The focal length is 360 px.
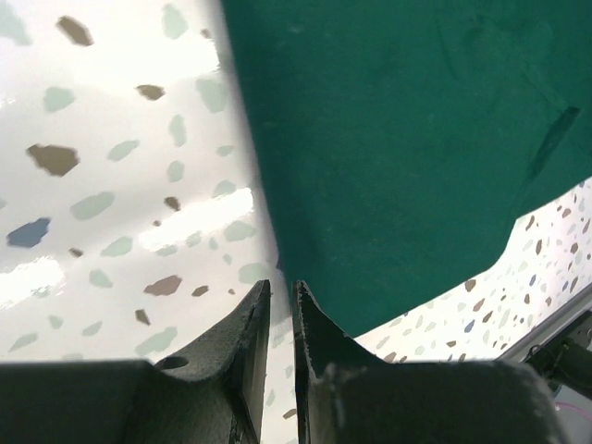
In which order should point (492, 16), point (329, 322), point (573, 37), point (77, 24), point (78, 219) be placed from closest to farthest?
1. point (329, 322)
2. point (77, 24)
3. point (78, 219)
4. point (492, 16)
5. point (573, 37)

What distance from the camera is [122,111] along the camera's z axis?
6.99 inches

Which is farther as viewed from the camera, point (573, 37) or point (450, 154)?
point (573, 37)

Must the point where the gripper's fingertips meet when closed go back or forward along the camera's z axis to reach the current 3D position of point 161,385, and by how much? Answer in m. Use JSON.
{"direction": "back", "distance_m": 0.109}

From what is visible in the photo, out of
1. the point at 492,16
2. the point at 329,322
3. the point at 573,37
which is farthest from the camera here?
the point at 573,37

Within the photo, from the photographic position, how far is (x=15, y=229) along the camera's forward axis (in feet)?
0.553

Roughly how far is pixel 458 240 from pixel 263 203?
148 millimetres

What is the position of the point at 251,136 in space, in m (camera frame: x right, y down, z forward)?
(-0.030, -0.052, 0.213)

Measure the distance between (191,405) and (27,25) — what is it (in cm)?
18.2

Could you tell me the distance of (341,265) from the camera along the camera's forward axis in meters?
0.237

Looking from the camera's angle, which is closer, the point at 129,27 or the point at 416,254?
the point at 129,27

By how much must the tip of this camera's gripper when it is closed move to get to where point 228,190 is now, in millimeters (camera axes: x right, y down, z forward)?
(-36, -45, 69)

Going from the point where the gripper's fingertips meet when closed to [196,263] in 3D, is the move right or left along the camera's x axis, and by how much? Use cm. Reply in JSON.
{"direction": "left", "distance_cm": 5.6}

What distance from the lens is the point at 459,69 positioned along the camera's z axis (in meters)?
0.246

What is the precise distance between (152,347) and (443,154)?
0.762 feet

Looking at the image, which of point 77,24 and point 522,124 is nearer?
point 77,24

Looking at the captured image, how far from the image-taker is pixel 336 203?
227 mm

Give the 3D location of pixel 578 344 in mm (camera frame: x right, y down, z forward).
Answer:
(422, 182, 543)

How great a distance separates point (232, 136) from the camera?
20.9cm

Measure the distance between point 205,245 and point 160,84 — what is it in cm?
9.3

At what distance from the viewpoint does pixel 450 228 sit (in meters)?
0.264

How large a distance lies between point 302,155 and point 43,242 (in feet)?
0.466

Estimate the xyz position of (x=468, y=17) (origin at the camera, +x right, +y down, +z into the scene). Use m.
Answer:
(0.114, -0.142, 0.244)

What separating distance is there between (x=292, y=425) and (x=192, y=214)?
20.5 centimetres

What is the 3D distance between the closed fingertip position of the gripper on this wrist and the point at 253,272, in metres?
0.097

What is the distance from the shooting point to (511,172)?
29.0 centimetres

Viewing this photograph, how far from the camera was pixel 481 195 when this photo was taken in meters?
0.277
